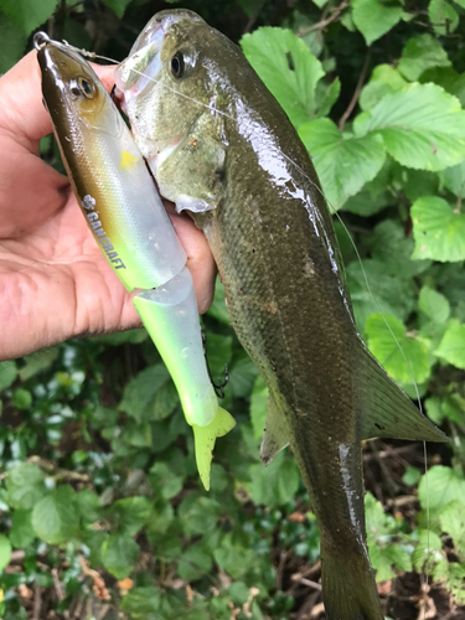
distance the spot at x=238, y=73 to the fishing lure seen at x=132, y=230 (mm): 75
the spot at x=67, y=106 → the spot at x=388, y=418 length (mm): 165
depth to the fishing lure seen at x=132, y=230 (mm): 174
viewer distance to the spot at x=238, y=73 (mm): 187
